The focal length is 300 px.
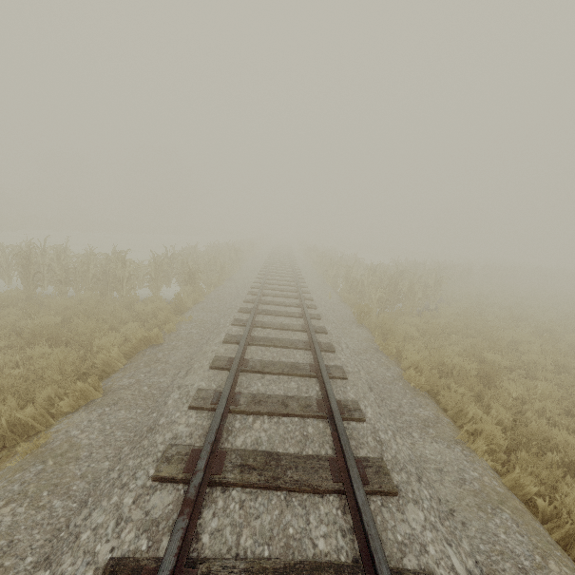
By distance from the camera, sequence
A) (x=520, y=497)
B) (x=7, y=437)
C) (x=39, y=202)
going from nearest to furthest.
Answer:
(x=520, y=497) → (x=7, y=437) → (x=39, y=202)

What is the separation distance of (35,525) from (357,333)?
745cm

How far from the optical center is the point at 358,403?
15.3 ft

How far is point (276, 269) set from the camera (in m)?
18.6

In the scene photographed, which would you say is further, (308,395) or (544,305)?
(544,305)

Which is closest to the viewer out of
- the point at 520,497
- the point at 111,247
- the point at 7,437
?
the point at 520,497

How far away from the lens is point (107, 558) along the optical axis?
7.56 ft

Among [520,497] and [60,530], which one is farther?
[520,497]

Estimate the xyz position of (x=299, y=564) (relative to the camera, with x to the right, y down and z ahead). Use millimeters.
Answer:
(98, 2150, 2328)

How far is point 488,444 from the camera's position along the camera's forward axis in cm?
457

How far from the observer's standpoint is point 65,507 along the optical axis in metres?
2.83

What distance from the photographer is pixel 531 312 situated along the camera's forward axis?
14.8 m

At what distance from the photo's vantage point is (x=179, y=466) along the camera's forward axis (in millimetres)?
3156

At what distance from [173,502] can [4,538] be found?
1.32 metres

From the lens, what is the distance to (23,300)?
9.45 meters

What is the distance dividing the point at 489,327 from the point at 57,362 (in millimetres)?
13315

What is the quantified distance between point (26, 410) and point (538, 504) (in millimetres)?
6759

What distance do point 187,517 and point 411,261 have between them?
2646 cm

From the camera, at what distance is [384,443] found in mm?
3896

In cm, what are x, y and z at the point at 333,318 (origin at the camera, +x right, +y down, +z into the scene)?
(148, 102, 976)

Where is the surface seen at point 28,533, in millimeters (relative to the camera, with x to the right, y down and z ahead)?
(-2188, 2082, 2571)

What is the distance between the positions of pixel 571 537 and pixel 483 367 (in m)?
3.85

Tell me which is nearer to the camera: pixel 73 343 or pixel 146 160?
pixel 73 343
